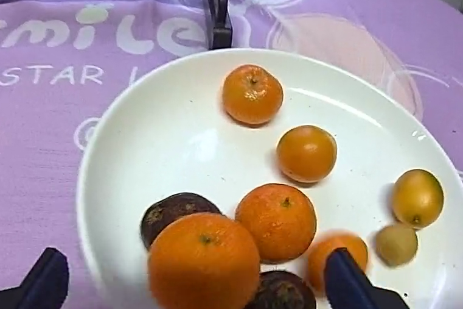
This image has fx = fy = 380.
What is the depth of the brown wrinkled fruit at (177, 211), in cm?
19.5
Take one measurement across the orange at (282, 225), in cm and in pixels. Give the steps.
True size ≈ 4.2 cm
Endpoints: (258, 187), (300, 254)
Size in pixels = sqrt((300 - 258)^2 + (254 - 187)^2) = 79 px
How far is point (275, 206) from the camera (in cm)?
18.5
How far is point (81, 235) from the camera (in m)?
0.166
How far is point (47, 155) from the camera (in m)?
0.231
